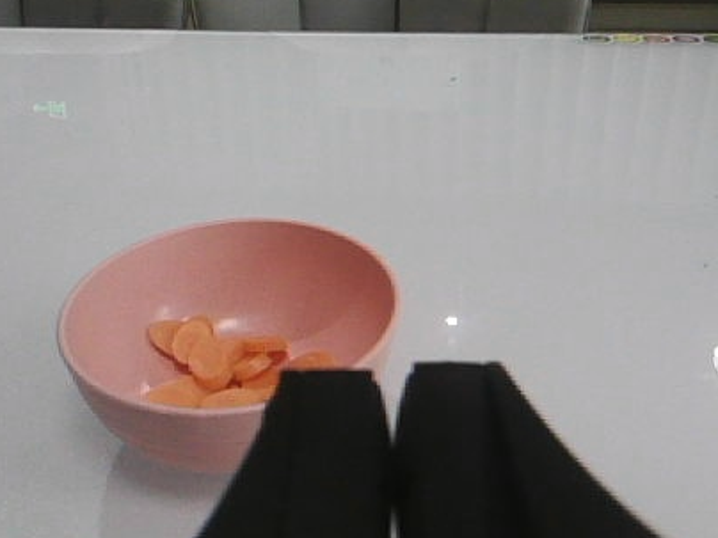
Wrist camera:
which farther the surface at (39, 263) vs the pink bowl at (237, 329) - the surface at (39, 263)
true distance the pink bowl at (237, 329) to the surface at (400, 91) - 34.1cm
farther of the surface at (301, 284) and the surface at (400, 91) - the surface at (400, 91)
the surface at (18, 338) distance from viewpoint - 42.7cm
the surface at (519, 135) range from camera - 60.7cm
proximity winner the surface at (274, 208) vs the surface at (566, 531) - the surface at (566, 531)
